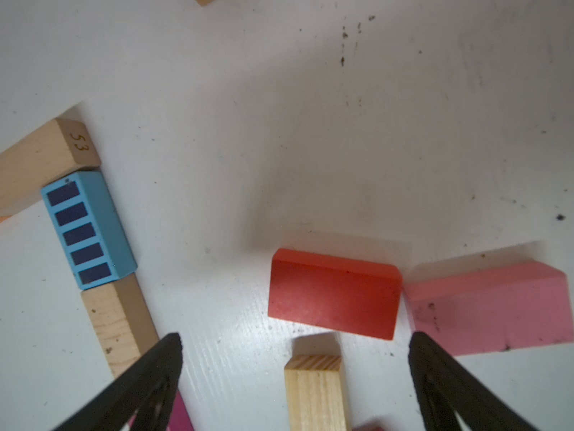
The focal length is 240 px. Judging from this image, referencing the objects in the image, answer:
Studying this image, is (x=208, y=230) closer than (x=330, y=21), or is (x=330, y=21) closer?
(x=330, y=21)

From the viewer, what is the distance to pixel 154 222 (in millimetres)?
148

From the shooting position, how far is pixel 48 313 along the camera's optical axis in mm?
169

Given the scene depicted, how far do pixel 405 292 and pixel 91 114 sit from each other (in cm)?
20.0

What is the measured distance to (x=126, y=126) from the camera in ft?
0.464

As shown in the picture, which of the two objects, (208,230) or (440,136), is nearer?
(440,136)

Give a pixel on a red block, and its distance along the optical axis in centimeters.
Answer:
(334, 295), 11.7 centimeters

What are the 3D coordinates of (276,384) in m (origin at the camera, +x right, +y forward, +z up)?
(-0.006, 0.149, -0.096)

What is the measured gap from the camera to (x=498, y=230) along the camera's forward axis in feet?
0.385

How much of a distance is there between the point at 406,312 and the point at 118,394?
0.127m

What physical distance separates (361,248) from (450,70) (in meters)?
0.090

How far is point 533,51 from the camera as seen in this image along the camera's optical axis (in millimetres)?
106

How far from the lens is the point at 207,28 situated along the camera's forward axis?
126 millimetres

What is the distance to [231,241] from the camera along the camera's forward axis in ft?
0.461

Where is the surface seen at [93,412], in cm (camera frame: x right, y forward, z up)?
(-4.8, 6.2, -4.6)

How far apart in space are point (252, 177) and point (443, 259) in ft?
0.354

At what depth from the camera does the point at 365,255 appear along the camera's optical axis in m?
0.130

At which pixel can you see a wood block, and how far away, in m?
(314, 367), 0.131 m

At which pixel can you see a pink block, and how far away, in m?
[490, 310], 0.104 m

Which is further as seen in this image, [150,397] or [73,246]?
[73,246]
